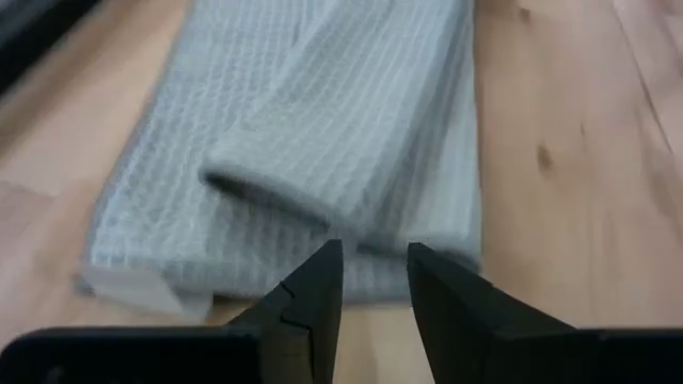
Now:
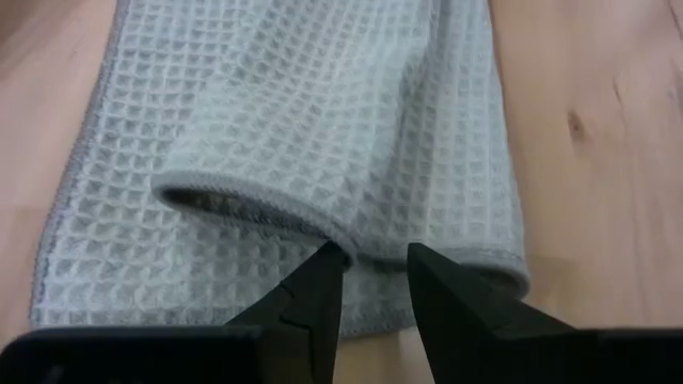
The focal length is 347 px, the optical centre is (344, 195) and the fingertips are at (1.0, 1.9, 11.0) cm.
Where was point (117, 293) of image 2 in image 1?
[150, 245]
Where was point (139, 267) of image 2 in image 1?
[168, 228]
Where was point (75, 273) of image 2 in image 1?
[119, 228]
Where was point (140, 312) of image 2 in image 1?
[164, 260]
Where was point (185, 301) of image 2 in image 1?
[200, 255]
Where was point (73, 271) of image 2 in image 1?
[118, 226]
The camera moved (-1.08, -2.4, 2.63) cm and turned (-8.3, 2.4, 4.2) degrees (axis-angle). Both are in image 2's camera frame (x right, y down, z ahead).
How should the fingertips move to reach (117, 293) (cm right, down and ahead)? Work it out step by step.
Match in image 1: (150, 245)
Lens distortion: small
Corrected for the turn = (150, 245) rotated by (8.3, -2.4, -4.2) degrees = (136, 210)
Shift in y = 210 − 293 = -83 px
Pixels from centre = 210 − 195 = 15 px
Depth = (focal length × move down − pixels from centre × move ahead) / shift = (347 × (-2.4) − 15 × 2.63) / (-83) = (-832.8 − 39.45) / (-83) = -872.25 / (-83) = 10.5 cm
Right of the camera = (x − centre x) × depth / focal length = (117 − 344) × 10.5 / 347 = -6.9 cm
Down from the camera = (y − centre y) × depth / focal length = (293 − 195) × 10.5 / 347 = 3.0 cm
From the fingertips = (right, down, depth) − fingertips = (-6.9, 3.0, 10.5) − (1.0, 1.9, 11.0) = (-7.9, 1.1, -0.5) cm
Between the fingers? no
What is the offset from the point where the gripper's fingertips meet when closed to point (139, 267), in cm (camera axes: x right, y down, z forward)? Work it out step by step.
Match in image 1: (168, 228)
Lens distortion: small
Corrected for the turn = (168, 228) rotated by (8.3, -2.4, -4.2) degrees = (152, 191)
Shift in y = 191 − 267 = -76 px
Pixels from centre = 191 − 195 = -4 px
Depth = (focal length × move down − pixels from centre × move ahead) / shift = (347 × (-2.4) − (-4) × 2.63) / (-76) = (-832.8 − (-10.52)) / (-76) = -822.28 / (-76) = 10.8 cm
Right of the camera = (x − centre x) × depth / focal length = (139 − 344) × 10.8 / 347 = -6.4 cm
Down from the camera = (y − centre y) × depth / focal length = (267 − 195) × 10.8 / 347 = 2.2 cm
From the fingertips = (right, down, depth) − fingertips = (-6.4, 2.2, 10.8) − (1.0, 1.9, 11.0) = (-7.4, 0.3, -0.2) cm
Between the fingers? no
